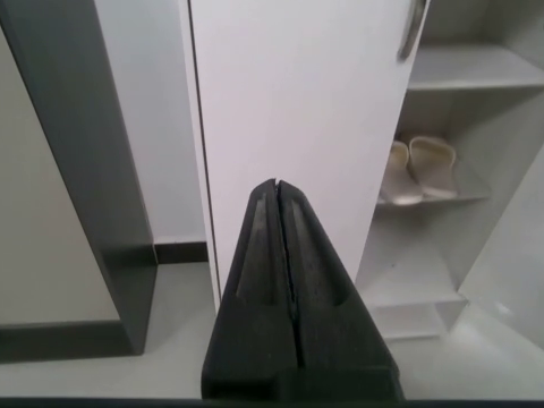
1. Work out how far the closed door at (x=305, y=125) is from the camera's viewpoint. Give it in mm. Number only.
447
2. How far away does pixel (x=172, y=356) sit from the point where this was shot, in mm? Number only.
744
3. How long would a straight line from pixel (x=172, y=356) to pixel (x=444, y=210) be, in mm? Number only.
638
